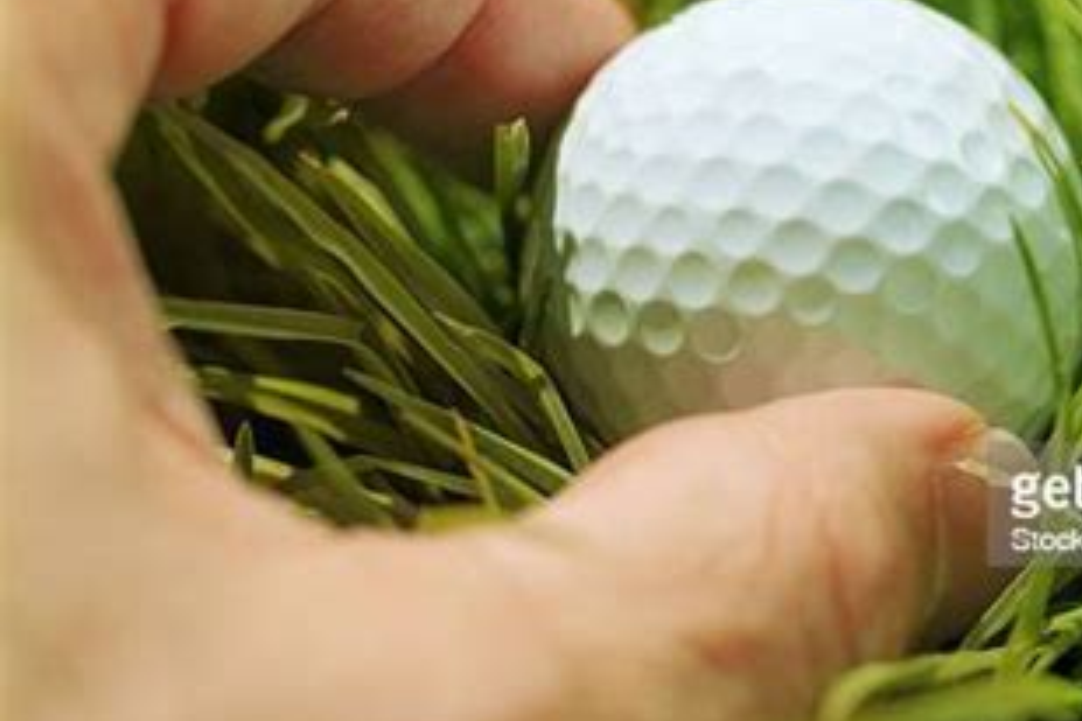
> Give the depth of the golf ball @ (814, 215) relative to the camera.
284 millimeters
